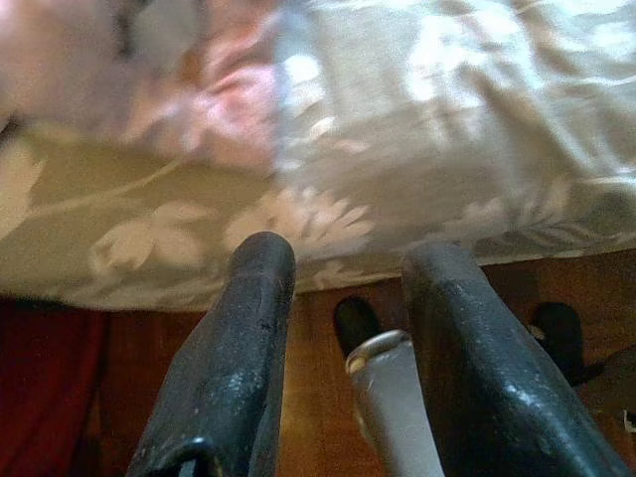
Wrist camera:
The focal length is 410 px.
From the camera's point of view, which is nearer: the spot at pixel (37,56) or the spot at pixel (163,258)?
The spot at pixel (37,56).
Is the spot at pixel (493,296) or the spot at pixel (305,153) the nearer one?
The spot at pixel (493,296).
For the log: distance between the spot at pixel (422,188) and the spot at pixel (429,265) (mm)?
188 millimetres.
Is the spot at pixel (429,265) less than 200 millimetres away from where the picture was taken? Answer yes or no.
Yes.
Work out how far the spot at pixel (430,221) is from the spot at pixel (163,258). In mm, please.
194 millimetres.
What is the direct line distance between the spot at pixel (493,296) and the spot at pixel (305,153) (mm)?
202 millimetres.
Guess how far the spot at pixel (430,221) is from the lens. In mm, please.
285 millimetres.
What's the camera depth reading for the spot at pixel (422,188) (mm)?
267 millimetres.
